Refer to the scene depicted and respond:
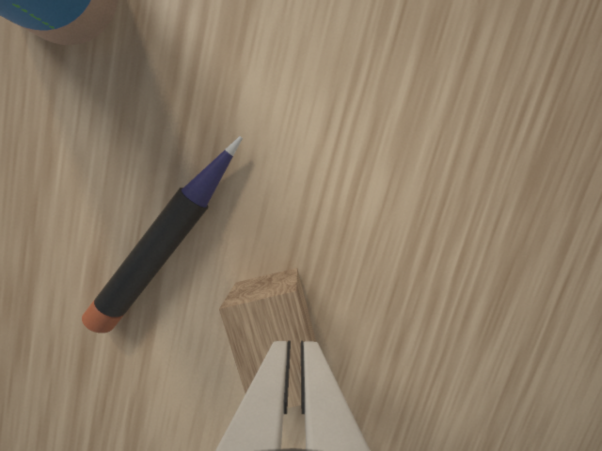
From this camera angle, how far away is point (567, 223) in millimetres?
162

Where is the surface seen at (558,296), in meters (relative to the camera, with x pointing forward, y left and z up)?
(0.168, -0.148, -0.041)

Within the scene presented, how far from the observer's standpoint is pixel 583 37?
14.7 centimetres

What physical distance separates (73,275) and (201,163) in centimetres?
9.9

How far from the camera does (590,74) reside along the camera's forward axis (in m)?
0.149

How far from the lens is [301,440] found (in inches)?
7.23

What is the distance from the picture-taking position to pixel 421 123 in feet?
0.502

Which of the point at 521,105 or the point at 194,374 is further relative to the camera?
the point at 194,374

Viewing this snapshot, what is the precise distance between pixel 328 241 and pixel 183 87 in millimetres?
111

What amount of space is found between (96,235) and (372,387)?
0.183 metres

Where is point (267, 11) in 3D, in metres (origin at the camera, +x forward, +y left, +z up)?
(0.145, 0.016, 0.106)

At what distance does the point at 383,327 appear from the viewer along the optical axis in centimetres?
17.1

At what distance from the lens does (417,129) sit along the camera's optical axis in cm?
15.4

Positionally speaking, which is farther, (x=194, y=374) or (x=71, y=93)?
(x=194, y=374)

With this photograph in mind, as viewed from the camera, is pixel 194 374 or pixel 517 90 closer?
pixel 517 90

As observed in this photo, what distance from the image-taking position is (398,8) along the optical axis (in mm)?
144

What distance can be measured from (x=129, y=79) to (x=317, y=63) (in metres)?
0.096
